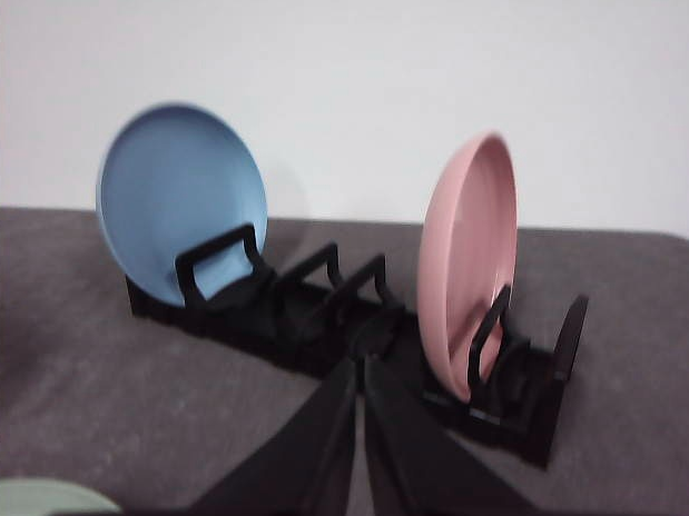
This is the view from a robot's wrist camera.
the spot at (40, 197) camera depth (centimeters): 80
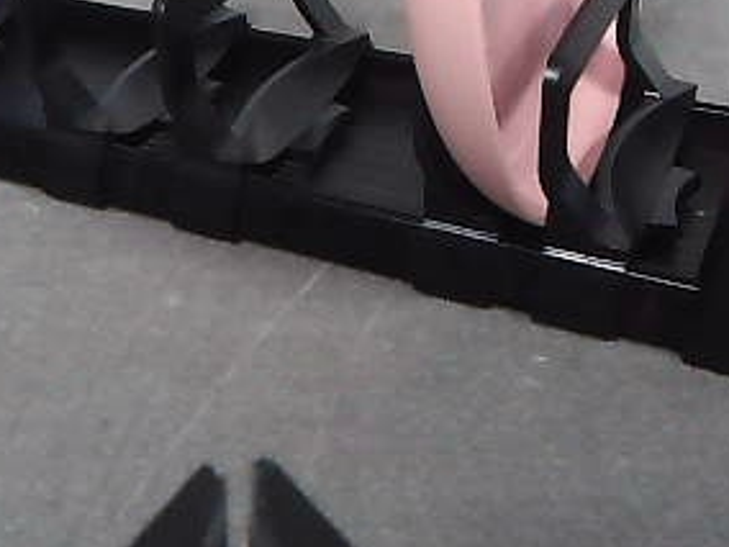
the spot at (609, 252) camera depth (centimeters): 33
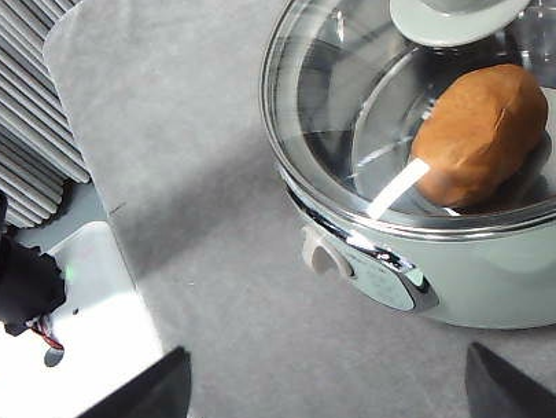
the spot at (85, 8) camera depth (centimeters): 76
